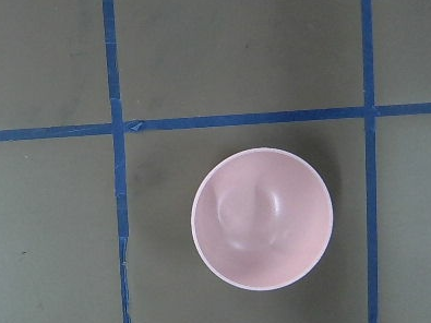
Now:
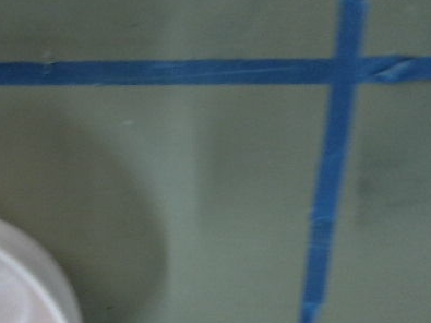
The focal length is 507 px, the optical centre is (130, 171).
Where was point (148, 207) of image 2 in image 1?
[38, 197]
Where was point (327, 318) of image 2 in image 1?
[129, 245]
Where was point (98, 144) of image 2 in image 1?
[12, 168]
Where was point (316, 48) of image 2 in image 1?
[104, 119]
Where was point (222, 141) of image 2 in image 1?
[69, 162]
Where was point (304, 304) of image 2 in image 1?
[117, 239]
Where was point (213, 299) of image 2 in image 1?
[73, 242]
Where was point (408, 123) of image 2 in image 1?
[147, 148]
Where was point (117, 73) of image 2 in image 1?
[19, 134]
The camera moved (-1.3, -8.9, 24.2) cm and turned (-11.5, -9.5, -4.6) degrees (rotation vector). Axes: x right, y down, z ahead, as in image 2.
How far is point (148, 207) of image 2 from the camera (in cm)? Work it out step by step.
Same point in image 1: (38, 197)
Lens distortion: small
With the camera's turn undone = (38, 197) rotated by (11.5, 9.5, 4.6) degrees = (125, 91)
Parallax in y = 91 - 207 = -116 px
Pixels from centre = 91 - 171 = -80 px
Depth = (focal length × move down - pixels from centre × move ahead) / parallax = (507 × (-8.9) - (-80) × 24.2) / (-116) = (-4512.3 - (-1936)) / (-116) = -2576.3 / (-116) = 22.2 cm
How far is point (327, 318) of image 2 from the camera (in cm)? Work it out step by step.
Same point in image 1: (129, 245)
Lens distortion: small
With the camera's turn undone = (129, 245) rotated by (11.5, 9.5, 4.6) degrees = (212, 146)
Parallax in y = 146 - 318 = -172 px
Pixels from centre = 146 - 171 = -25 px
Depth = (focal length × move down - pixels from centre × move ahead) / parallax = (507 × (-8.9) - (-25) × 24.2) / (-172) = (-4512.3 - (-605)) / (-172) = -3907.3 / (-172) = 22.7 cm
